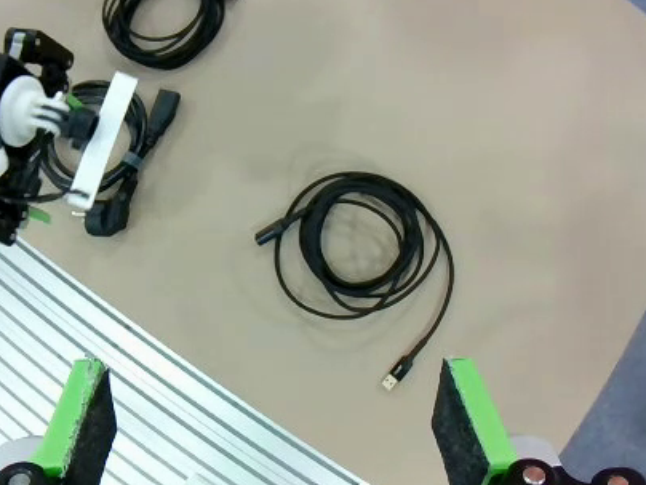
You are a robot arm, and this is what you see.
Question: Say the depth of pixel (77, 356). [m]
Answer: 0.70

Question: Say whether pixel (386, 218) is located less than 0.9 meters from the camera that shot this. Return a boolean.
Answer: true

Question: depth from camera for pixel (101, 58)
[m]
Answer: 0.57

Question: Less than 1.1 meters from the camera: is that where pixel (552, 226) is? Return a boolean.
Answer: true

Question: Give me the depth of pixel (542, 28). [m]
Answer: 0.57

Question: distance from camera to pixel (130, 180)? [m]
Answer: 0.55

